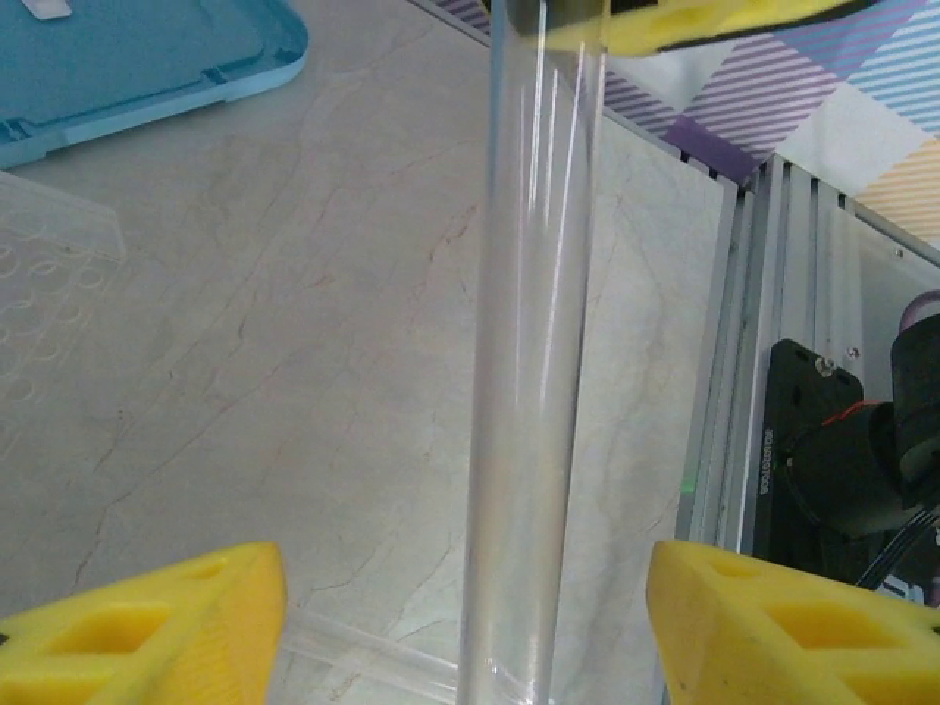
Figure out if the end effector must move up or down in its own image frame to point at the blue lid at pixel x=122, y=65.
a. up
b. down
=> a.
How much must you move, and which ways, to put your fingers on the tube at pixel x=547, y=72?
a. 0.9 cm to the right, 7.3 cm down and 0.8 cm forward
b. 0.9 cm to the right, 7.3 cm up and 0.8 cm forward
=> b.
How far forward, along the gripper's axis, is the blue lid at pixel x=122, y=65 from the tips of the jaws?
a. 7.2 cm
b. 11.3 cm
c. 28.3 cm
d. 17.9 cm
=> c.
Where does the blue lid at pixel x=122, y=65 sit laterally compared with the fingertips?
a. 18.6 cm to the left
b. 18.6 cm to the right
=> a.
